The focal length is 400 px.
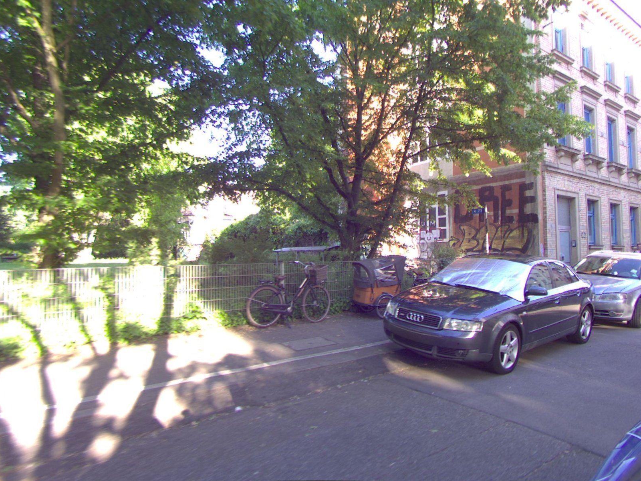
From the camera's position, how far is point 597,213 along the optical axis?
53.9 feet

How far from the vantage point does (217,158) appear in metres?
9.46

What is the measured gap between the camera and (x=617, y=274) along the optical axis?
8452 mm

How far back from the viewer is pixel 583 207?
15113mm

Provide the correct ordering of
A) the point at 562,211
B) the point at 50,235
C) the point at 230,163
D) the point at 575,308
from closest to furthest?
the point at 575,308 → the point at 50,235 → the point at 230,163 → the point at 562,211

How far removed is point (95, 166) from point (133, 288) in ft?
8.61

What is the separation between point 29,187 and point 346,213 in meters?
7.47

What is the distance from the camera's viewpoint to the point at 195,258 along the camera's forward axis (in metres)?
8.45

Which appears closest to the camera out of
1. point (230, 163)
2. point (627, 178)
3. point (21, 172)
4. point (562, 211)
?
point (21, 172)

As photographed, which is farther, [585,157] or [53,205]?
[585,157]

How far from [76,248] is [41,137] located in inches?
84.0

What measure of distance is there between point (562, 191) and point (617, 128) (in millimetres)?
6677

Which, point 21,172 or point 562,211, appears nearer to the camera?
point 21,172

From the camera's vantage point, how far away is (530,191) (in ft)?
45.5

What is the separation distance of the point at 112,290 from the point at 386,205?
7500mm

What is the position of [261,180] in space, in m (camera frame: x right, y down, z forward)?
(-1.99, -1.96, 13.44)

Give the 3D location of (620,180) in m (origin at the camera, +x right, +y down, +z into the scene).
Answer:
(13.04, -2.52, 17.23)

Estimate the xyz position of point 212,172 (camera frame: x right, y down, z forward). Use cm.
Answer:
(-298, -180, 1093)

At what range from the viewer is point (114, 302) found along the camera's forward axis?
7157mm

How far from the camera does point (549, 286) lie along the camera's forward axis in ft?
20.2

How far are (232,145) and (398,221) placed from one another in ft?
17.8

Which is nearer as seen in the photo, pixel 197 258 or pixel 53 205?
pixel 53 205

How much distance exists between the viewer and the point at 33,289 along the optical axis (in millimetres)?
7652
